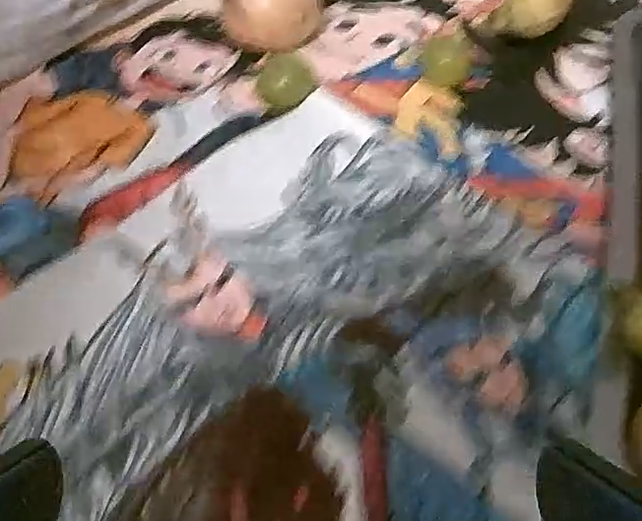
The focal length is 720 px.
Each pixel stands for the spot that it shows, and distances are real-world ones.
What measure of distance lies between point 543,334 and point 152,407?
13.4 centimetres

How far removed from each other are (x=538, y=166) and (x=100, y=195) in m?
0.190

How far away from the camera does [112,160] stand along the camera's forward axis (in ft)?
1.085

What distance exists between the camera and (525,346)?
0.240m

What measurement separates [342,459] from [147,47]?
270 millimetres

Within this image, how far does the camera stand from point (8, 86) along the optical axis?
1.210ft

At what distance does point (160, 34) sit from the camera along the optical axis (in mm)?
395

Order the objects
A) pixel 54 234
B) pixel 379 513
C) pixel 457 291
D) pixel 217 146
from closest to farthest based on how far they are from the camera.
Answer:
pixel 379 513 < pixel 457 291 < pixel 54 234 < pixel 217 146

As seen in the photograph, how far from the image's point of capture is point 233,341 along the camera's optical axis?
0.255m

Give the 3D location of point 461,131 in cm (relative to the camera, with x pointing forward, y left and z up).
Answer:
(32.0, -6.2, 5.7)

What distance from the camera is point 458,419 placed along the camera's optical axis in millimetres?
223

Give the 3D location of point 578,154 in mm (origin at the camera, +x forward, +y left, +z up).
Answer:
(307, -113, 46)

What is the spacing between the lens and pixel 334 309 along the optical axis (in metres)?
0.260

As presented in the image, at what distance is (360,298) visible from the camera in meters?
0.263

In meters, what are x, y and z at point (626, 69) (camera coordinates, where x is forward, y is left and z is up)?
(0.328, -0.149, 0.093)

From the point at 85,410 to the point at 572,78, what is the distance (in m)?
0.269

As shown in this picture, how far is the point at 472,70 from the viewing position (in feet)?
1.150

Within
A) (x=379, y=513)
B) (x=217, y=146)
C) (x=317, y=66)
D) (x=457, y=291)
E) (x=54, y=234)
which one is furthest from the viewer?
(x=317, y=66)

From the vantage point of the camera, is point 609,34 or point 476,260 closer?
point 476,260

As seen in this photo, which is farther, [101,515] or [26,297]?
[26,297]

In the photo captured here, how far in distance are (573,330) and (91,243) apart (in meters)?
0.191

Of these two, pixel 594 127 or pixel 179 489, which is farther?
pixel 594 127

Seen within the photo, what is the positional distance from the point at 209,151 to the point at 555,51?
0.185 metres
